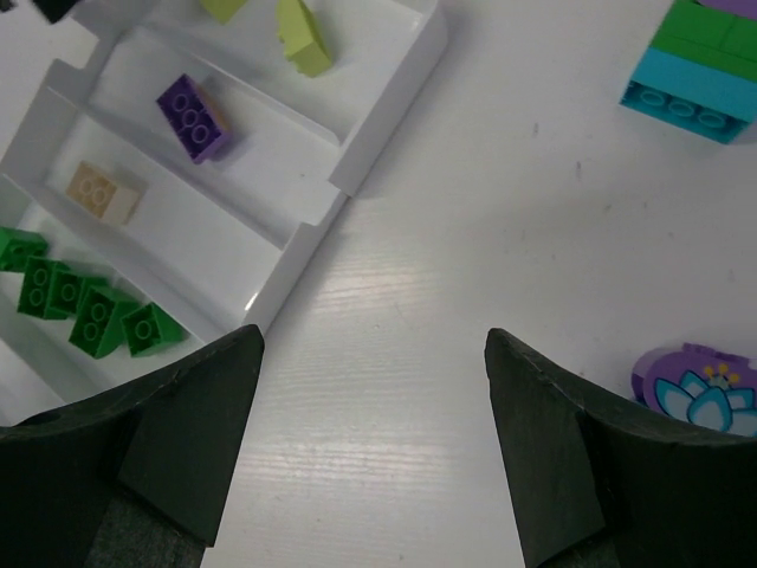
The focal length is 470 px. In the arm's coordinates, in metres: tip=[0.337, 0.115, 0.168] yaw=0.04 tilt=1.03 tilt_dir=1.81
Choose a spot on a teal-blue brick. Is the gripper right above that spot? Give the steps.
Teal-blue brick: at (707, 101)
Going straight down, the gripper lands at: (458, 338)
Gap right in the image ≈ 0.137 m
Gap up in the image ≈ 0.121 m
Image right, in the arm's axes = (cos(yaw), sin(yaw)) = (cos(0.04), sin(0.04)) = (0.999, 0.040)
Image up, in the arm's axes = (-sin(yaw), cos(yaw)) = (-0.040, 0.999)
Move = gap right * image right + gap up * image up = 0.137 * (0.999, 0.040) + 0.121 * (-0.040, 0.999) = (0.132, 0.126) m
Goal = tip + move = (0.337, 0.115) + (0.132, 0.126) = (0.469, 0.241) m
Distance to move = sqrt(0.132^2 + 0.126^2) = 0.182 m
Lined up (within 0.02 m)? 0.182 >= 0.02, so no
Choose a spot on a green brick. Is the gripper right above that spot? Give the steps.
Green brick: at (150, 330)
Going straight down, the gripper lands at: (458, 338)
Gap right in the image ≈ -0.215 m
Gap up in the image ≈ 0.006 m
Image right, in the arm's axes = (cos(yaw), sin(yaw)) = (cos(0.04), sin(0.04)) = (0.999, 0.040)
Image up, in the arm's axes = (-sin(yaw), cos(yaw)) = (-0.040, 0.999)
Move = gap right * image right + gap up * image up = -0.215 * (0.999, 0.040) + 0.006 * (-0.040, 0.999) = (-0.215, -0.003) m
Goal = tip + move = (0.337, 0.115) + (-0.215, -0.003) = (0.122, 0.112) m
Distance to move = sqrt((-0.215)^2 + (-0.003)^2) = 0.215 m
Lined up (within 0.02 m)? 0.215 >= 0.02, so no
